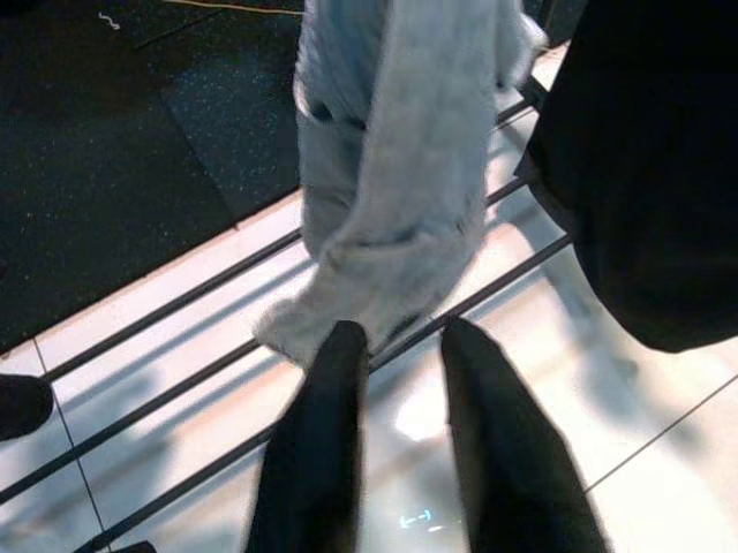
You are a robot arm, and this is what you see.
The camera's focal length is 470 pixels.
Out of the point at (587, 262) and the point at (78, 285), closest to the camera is the point at (587, 262).
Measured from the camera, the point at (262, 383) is 722 mm away.
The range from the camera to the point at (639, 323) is 579 mm.
